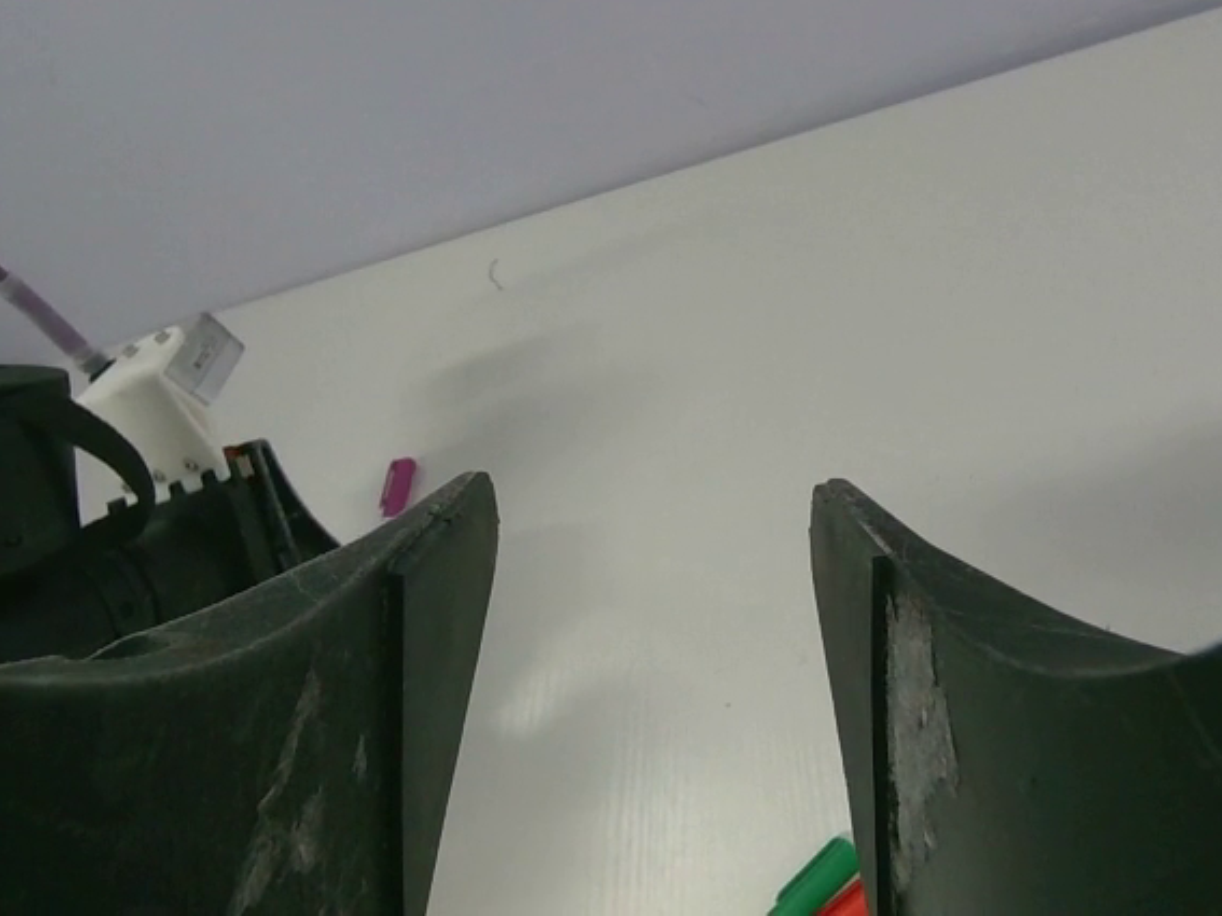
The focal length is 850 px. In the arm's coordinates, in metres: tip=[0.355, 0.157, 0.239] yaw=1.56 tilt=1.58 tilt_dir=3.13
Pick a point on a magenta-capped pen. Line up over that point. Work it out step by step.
Magenta-capped pen: pixel (399, 479)
Where the gripper would land: (900, 807)
Offset right in the picture ≈ -0.263 m
Offset up in the picture ≈ 0.199 m
Picture right, in the arm's axes = (cos(yaw), sin(yaw)) = (cos(1.56), sin(1.56)) = (0.011, 1.000)
Picture up, in the arm's axes = (-sin(yaw), cos(yaw)) = (-1.000, 0.011)
Move = offset right * picture right + offset up * picture up = -0.263 * (0.011, 1.000) + 0.199 * (-1.000, 0.011) = (-0.202, -0.261) m
Target = tip + move = (0.355, 0.157) + (-0.202, -0.261) = (0.153, -0.104) m
Length of the move = sqrt((-0.202)^2 + (-0.261)^2) = 0.330 m
Lined up before the move (within 0.02 m)? 0.330 >= 0.02, so no
